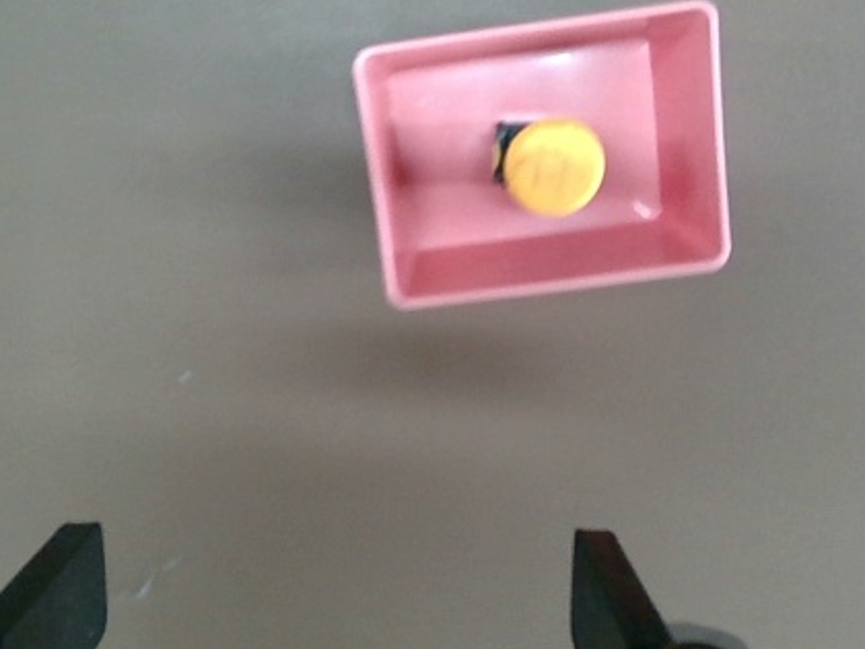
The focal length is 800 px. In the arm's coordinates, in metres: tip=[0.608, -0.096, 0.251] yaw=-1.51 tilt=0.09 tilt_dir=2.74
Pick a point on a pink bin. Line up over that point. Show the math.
Pink bin: at (414, 225)
Where the gripper would land: (392, 278)
Offset right in the image: about 0.012 m
Offset up in the image: about 0.028 m
Image right, in the arm's axes = (cos(yaw), sin(yaw)) = (cos(-1.51), sin(-1.51)) = (0.061, -0.998)
Image up, in the arm's axes = (-sin(yaw), cos(yaw)) = (0.998, 0.061)
Move = offset right * image right + offset up * image up = 0.012 * (0.061, -0.998) + 0.028 * (0.998, 0.061) = (0.029, -0.010) m
New position = tip + move = (0.608, -0.096) + (0.029, -0.010) = (0.637, -0.106) m
Distance to move = sqrt(0.029^2 + (-0.010)^2) = 0.031 m
Already lined up (within 0.02 m)? 0.031 >= 0.02, so no
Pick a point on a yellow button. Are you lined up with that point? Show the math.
Yellow button: at (552, 165)
Where the gripper would land: (392, 278)
Offset right in the image: about 0.067 m
Offset up in the image: about 0.065 m
Image right, in the arm's axes = (cos(yaw), sin(yaw)) = (cos(-1.51), sin(-1.51)) = (0.061, -0.998)
Image up, in the arm's axes = (-sin(yaw), cos(yaw)) = (0.998, 0.061)
Move = offset right * image right + offset up * image up = 0.067 * (0.061, -0.998) + 0.065 * (0.998, 0.061) = (0.069, -0.063) m
New position = tip + move = (0.608, -0.096) + (0.069, -0.063) = (0.677, -0.159) m
Distance to move = sqrt(0.069^2 + (-0.063)^2) = 0.093 m
Lined up (within 0.02 m)? 0.093 >= 0.02, so no
